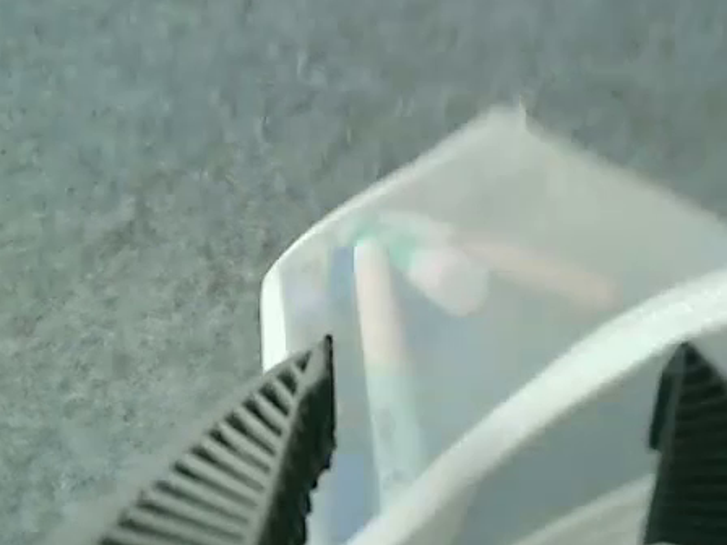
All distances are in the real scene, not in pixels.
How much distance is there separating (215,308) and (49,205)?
0.308 feet

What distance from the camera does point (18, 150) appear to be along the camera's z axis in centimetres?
33.8

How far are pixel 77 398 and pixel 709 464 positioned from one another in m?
0.24

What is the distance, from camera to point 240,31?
355 millimetres

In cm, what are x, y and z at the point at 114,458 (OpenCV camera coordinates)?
(-8.7, 6.5, 26.6)

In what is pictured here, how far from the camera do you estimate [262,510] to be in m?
0.09

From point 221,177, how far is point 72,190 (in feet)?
0.21

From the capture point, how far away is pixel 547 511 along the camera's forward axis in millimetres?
237

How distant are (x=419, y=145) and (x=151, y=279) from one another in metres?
0.12

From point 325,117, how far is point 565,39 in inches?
4.54

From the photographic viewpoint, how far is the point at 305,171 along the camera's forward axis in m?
0.31

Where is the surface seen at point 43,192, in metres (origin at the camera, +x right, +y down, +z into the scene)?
(-0.137, -0.035, 0.326)

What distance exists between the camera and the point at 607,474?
0.788 ft

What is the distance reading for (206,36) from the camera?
1.168 ft

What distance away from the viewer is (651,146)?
0.969 feet

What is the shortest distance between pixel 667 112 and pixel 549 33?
0.220ft

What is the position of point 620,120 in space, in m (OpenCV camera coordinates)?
(0.109, -0.064, 0.303)

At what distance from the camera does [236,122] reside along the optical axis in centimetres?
33.1
